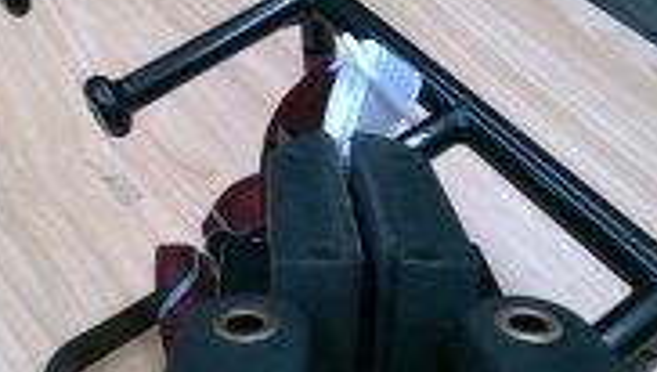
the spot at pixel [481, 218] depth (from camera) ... 358 mm
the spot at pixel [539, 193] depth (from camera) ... 132 mm
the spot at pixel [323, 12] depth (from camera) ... 161 mm
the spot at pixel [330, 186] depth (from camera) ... 94 mm
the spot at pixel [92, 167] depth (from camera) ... 375 mm
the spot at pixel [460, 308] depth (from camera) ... 79 mm
